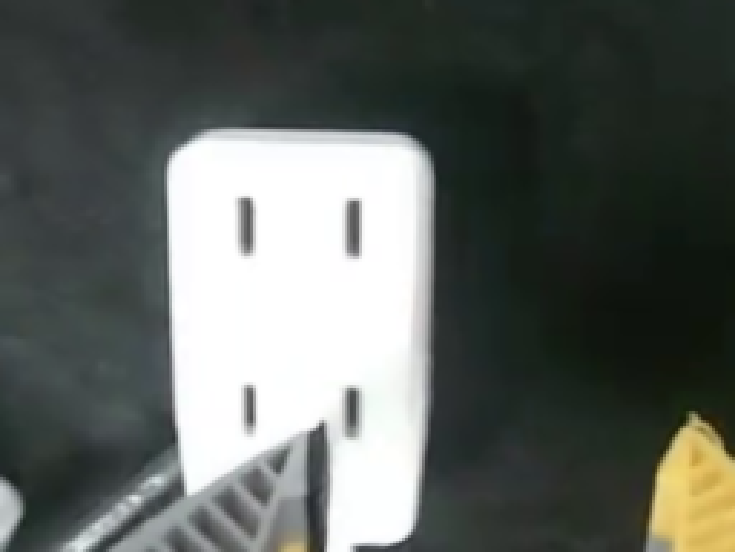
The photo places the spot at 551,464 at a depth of 5.6 inches.
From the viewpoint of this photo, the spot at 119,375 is 6.0 inches away.
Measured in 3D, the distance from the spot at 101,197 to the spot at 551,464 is 2.9 inches.
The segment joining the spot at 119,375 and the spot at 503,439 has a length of 2.2 inches.
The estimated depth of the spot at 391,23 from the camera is 5.3 inches.
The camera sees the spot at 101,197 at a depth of 5.8 inches.
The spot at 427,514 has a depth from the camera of 5.8 inches.
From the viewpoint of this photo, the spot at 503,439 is 5.6 inches away.
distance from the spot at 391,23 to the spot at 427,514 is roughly 2.7 inches
